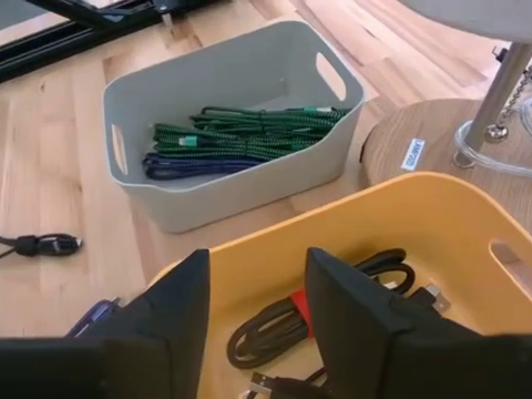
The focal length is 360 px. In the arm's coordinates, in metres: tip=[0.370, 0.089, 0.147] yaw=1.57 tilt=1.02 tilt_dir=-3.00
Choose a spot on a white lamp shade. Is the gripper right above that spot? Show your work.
White lamp shade: pixel (525, 21)
Where the gripper would land: (296, 370)
Error right in the picture ≈ 0.096 m
Error up in the picture ≈ 0.069 m
Picture right, in the arm's axes = (cos(yaw), sin(yaw)) = (cos(1.57), sin(1.57)) = (0.001, 1.000)
Picture up, in the arm's axes = (-sin(yaw), cos(yaw)) = (-1.000, 0.001)
Move = error right × picture right + error up × picture up = 0.096 × (0.001, 1.000) + 0.069 × (-1.000, 0.001) = (-0.069, 0.096) m
New position = tip + move = (0.370, 0.089) + (-0.069, 0.096) = (0.301, 0.185) m
Distance to move = √((-0.069)² + 0.096²) = 0.118 m
Lined up (within 0.02 m)? 0.118 ≥ 0.02, so no
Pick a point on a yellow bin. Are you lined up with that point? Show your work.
Yellow bin: pixel (425, 214)
Where the gripper would land: (296, 370)
Error right in the picture ≈ 0.092 m
Error up in the picture ≈ 0.077 m
Picture right, in the arm's axes = (cos(yaw), sin(yaw)) = (cos(1.57), sin(1.57)) = (0.001, 1.000)
Picture up, in the arm's axes = (-sin(yaw), cos(yaw)) = (-1.000, 0.001)
Move = error right × picture right + error up × picture up = 0.092 × (0.001, 1.000) + 0.077 × (-1.000, 0.001) = (-0.077, 0.092) m
New position = tip + move = (0.370, 0.089) + (-0.077, 0.092) = (0.293, 0.181) m
Distance to move = √((-0.077)² + 0.092²) = 0.120 m
Lined up (within 0.02 m)? 0.120 ≥ 0.02, so no
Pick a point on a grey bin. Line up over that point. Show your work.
Grey bin: pixel (255, 71)
Where the gripper would land: (296, 370)
Error right in the picture ≈ -0.007 m
Error up in the picture ≈ 0.262 m
Picture right, in the arm's axes = (cos(yaw), sin(yaw)) = (cos(1.57), sin(1.57)) = (0.001, 1.000)
Picture up, in the arm's axes = (-sin(yaw), cos(yaw)) = (-1.000, 0.001)
Move = error right × picture right + error up × picture up = -0.007 × (0.001, 1.000) + 0.262 × (-1.000, 0.001) = (-0.262, -0.007) m
New position = tip + move = (0.370, 0.089) + (-0.262, -0.007) = (0.108, 0.082) m
Distance to move = √((-0.262)² + (-0.007)²) = 0.262 m
Lined up to begin with (within 0.02 m)? 0.262 ≥ 0.02, so no
